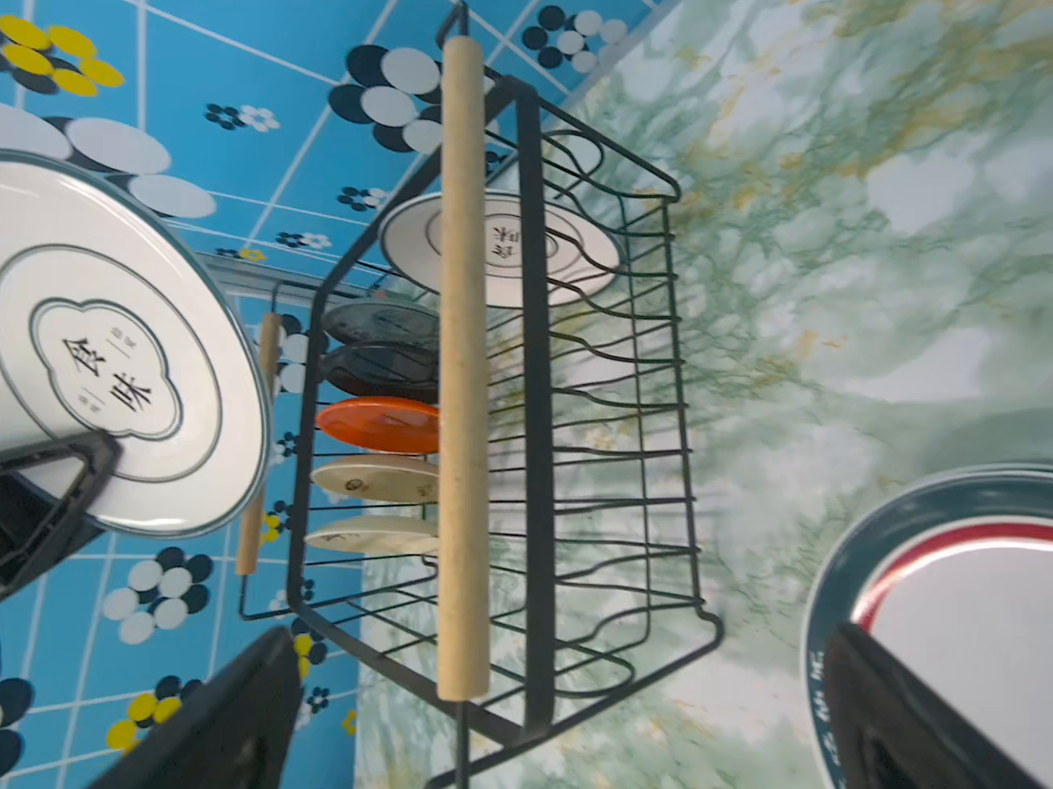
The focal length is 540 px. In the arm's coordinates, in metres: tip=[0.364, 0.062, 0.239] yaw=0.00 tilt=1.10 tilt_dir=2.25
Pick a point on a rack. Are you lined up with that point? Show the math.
Rack: pixel (598, 615)
Going straight down, the gripper lands at: (956, 573)
Gap right in the image: about -0.241 m
Gap up in the image: about -0.043 m
Image right, in the arm's axes = (cos(yaw), sin(yaw)) = (cos(0.00), sin(0.00)) = (1.000, 0.000)
Image up, in the arm's axes = (-sin(yaw), cos(yaw)) = (0.000, 1.000)
Move = gap right * image right + gap up * image up = -0.241 * (1.000, 0.000) + (-0.043) * (0.000, 1.000) = (-0.241, -0.043) m
Target = tip + move = (0.364, 0.062) + (-0.241, -0.043) = (0.123, 0.019) m
Length of the move = sqrt((-0.241)^2 + (-0.043)^2) = 0.245 m
Lined up (within 0.02 m)? 0.245 >= 0.02, so no
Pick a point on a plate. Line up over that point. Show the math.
Plate: pixel (67, 325)
Going straight down, the gripper lands at: (956, 573)
Gap right in the image: about -0.250 m
Gap up in the image: about 0.105 m
Image right, in the arm's axes = (cos(yaw), sin(yaw)) = (cos(0.00), sin(0.00)) = (1.000, 0.000)
Image up, in the arm's axes = (-sin(yaw), cos(yaw)) = (0.000, 1.000)
Move = gap right * image right + gap up * image up = -0.250 * (1.000, 0.000) + 0.105 * (0.000, 1.000) = (-0.250, 0.105) m
Target = tip + move = (0.364, 0.062) + (-0.250, 0.105) = (0.114, 0.167) m
Length of the move = sqrt((-0.250)^2 + 0.105^2) = 0.271 m
Lined up to begin with (within 0.02 m)? 0.271 >= 0.02, so no
